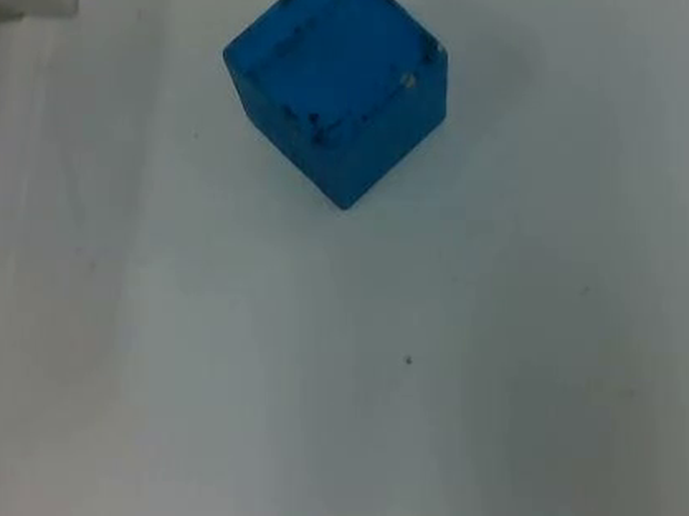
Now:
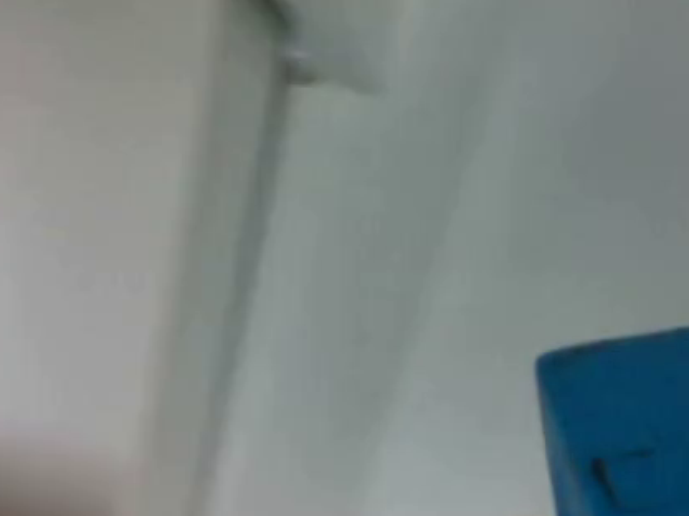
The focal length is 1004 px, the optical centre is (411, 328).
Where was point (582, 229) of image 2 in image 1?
hidden
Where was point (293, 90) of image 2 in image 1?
[1, 27]
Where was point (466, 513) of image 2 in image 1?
[208, 339]
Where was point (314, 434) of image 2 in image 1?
[62, 302]
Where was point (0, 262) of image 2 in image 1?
out of view
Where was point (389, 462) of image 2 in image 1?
[132, 311]
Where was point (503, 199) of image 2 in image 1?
[195, 79]
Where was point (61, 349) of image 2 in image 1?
out of view
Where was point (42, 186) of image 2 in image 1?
out of view
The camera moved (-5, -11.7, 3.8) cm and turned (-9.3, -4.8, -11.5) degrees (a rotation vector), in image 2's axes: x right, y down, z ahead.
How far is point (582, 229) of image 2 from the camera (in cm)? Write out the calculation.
Match in image 1: hidden, so can't triangulate
Depth by eye ≈ 30.3 cm
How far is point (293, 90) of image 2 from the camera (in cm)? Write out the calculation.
Match in image 1: (1, 27)
Lens distortion: small
Without the rotation = (1, 27) rotated by (9.3, 4.8, 11.5) degrees = (157, -222)
Shift in y = -222 - 90 = -312 px
Pixels from centre = -222 - 328 = -550 px
Depth = (focal length * move down - pixels from centre * move ahead) / shift = (1004 * (-11.7) - (-550) * 3.8) / (-312) = (-11746.8 - (-2090)) / (-312) = -9656.8 / (-312) = 31.0 cm
